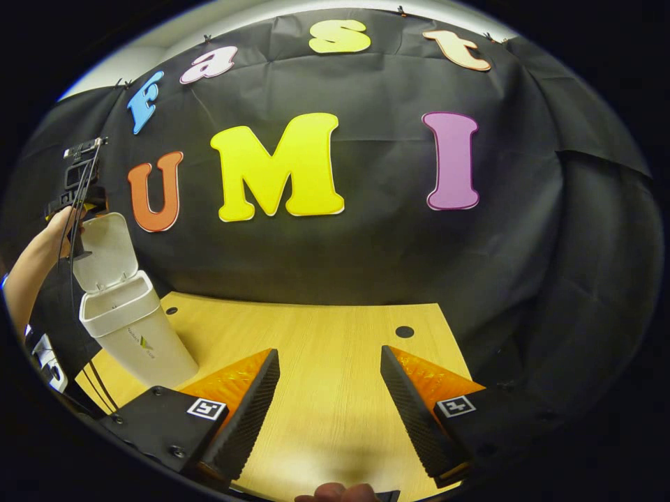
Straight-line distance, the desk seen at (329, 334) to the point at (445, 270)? 40.0 centimeters.
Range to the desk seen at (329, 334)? 59.3 centimeters.
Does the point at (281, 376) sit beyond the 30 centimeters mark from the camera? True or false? True.
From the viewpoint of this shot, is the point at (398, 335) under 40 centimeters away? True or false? False.
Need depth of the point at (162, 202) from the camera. 56.8 centimeters.
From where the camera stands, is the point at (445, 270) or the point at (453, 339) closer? The point at (453, 339).
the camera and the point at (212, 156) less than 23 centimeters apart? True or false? False.
